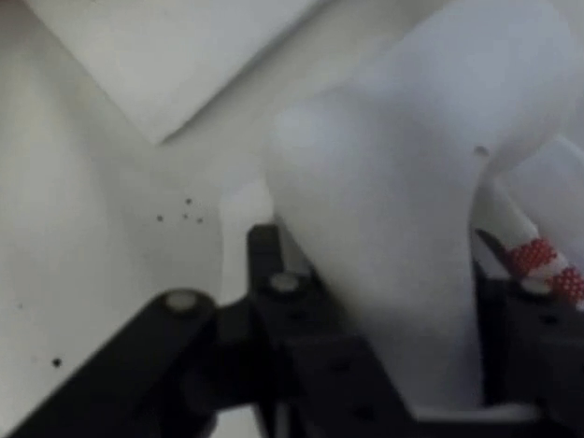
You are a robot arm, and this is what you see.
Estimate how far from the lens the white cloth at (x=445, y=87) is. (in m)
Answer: Roughly 0.140 m.
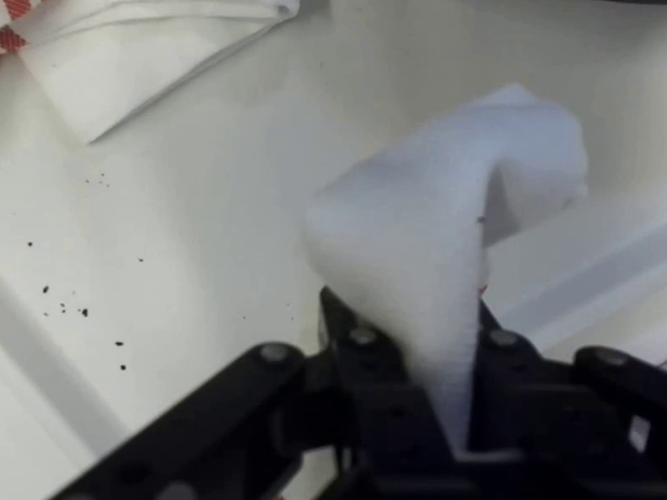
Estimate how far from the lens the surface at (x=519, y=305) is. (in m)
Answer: Roughly 0.337 m.
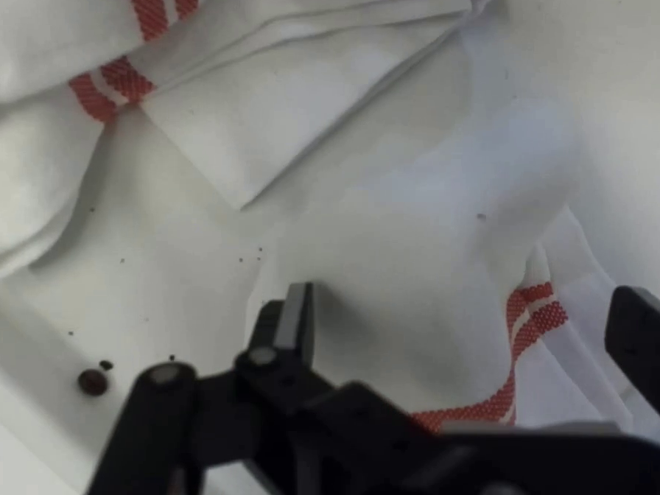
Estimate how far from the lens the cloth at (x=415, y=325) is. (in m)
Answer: Roughly 0.160 m.
